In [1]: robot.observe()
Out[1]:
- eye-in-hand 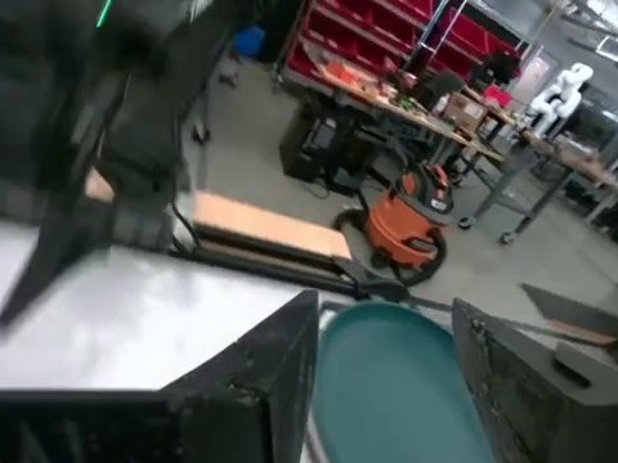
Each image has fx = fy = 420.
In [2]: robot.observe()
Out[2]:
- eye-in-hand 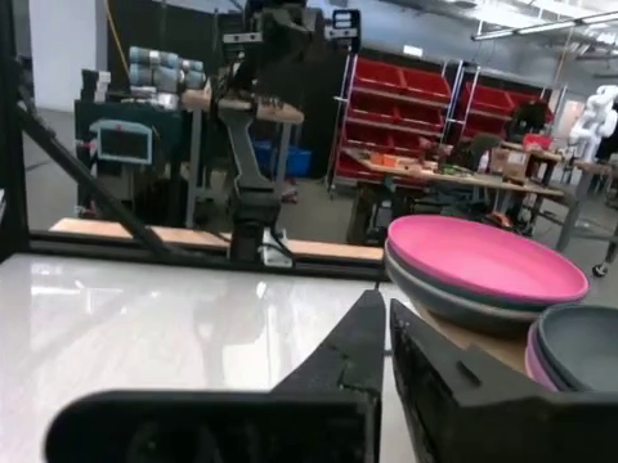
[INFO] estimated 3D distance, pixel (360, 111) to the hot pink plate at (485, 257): 4.00 m
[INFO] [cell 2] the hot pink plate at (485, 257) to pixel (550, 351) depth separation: 0.19 m
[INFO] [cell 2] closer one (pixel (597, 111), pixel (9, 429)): pixel (9, 429)
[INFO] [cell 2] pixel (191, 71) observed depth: 3.00 m
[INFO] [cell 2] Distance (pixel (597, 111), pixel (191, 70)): 2.98 m
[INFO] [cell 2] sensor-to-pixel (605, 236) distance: 3.32 m
